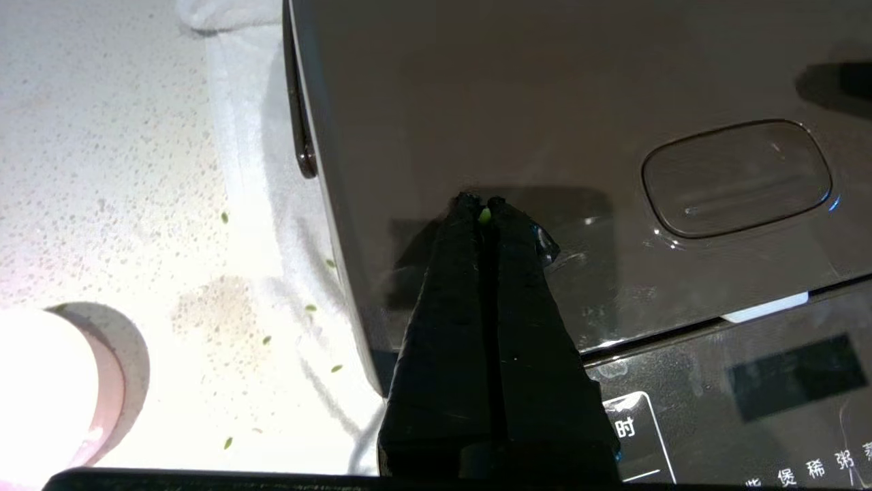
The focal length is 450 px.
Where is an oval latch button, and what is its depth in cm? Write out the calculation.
Pixel: (736, 176)
Edges: (647, 200), (823, 156)
Span in pixels = √((823 - 647)² + (200 - 156)²) = 181 px
True span ≈ 6.3 cm
Distance from the camera = focal length × true span / span in pixels = 450 × 6.3 / 181 = 15.7 cm
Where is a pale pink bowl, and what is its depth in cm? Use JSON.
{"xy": [60, 395], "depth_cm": 31.1}
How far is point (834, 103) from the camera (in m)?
0.166
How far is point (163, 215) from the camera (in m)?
0.362
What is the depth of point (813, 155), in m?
0.160
